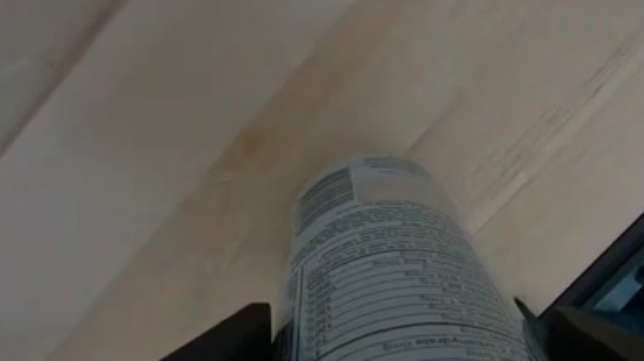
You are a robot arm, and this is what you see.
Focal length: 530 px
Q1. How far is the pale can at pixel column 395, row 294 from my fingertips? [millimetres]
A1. 19 mm

